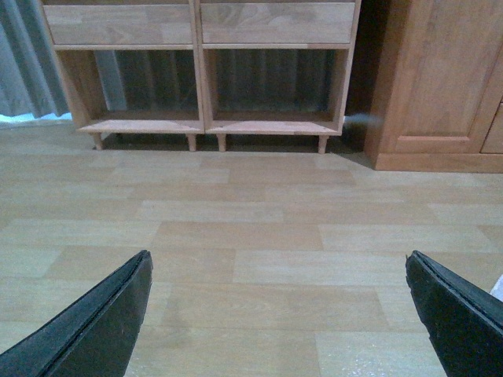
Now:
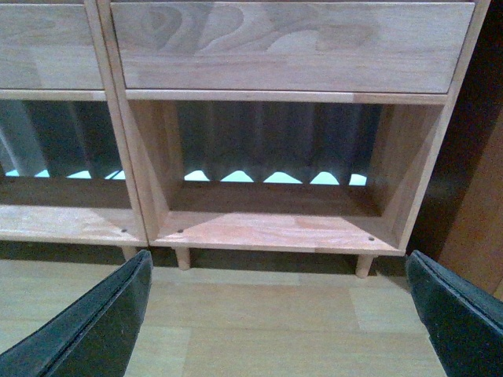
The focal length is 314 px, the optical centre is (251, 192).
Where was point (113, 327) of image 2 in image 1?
on the gripper
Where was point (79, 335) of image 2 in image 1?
on the gripper
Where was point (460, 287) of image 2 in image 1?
on the gripper
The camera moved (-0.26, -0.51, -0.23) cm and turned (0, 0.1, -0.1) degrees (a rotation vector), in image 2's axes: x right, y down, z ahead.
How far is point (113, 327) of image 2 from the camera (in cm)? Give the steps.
Same point in image 1: it moves with the camera, so can't triangulate
Depth ≈ 7.8 cm
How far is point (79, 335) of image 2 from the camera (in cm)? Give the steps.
Same point in image 1: it moves with the camera, so can't triangulate
Depth ≈ 6.6 cm
